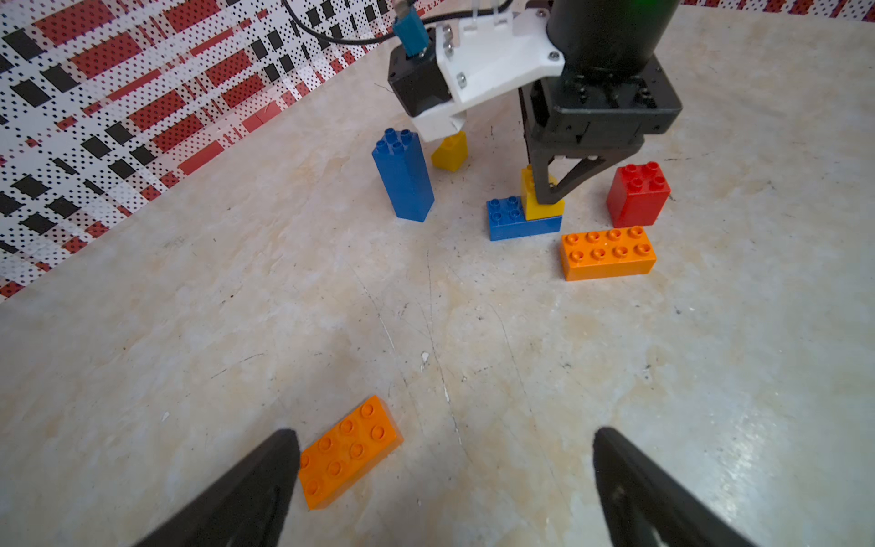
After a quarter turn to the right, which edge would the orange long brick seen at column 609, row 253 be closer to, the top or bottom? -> Bottom.
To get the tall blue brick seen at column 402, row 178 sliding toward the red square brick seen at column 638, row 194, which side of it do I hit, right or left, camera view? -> Left.
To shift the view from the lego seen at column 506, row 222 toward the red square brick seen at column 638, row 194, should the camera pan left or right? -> Right.
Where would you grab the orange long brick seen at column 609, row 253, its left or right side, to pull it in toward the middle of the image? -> Left.
